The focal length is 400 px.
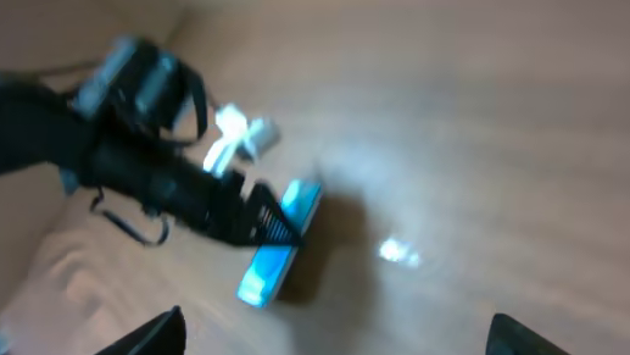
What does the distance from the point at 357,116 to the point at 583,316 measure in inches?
12.16

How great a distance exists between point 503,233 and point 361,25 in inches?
14.47

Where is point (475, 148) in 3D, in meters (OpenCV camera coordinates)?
(0.154, -0.028, 0.371)

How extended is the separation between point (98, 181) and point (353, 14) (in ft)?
1.39

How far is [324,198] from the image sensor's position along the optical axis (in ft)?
1.49

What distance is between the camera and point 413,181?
39.4 centimetres

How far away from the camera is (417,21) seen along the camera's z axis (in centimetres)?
49.7

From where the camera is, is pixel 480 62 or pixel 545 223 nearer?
pixel 545 223

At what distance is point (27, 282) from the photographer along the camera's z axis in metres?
0.81

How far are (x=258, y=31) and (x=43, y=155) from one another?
0.51 m

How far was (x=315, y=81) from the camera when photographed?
56.4 cm

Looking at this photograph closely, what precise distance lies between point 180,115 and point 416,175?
0.23 m

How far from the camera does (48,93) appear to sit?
0.933ft

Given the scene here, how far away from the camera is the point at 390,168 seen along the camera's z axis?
1.369 feet

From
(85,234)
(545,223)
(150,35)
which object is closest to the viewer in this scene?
(545,223)

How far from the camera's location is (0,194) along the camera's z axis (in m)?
0.80

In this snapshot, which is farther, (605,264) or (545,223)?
(545,223)

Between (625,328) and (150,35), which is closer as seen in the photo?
(625,328)

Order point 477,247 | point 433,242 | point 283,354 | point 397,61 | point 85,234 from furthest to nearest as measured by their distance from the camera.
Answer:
point 85,234 → point 397,61 → point 283,354 → point 433,242 → point 477,247

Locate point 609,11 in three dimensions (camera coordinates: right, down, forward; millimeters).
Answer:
(274, -154, 353)

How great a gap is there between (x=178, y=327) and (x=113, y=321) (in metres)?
0.58

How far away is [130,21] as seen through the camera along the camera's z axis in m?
0.91

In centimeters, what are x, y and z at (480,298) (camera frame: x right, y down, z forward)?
(13.3, 9.7, 30.7)
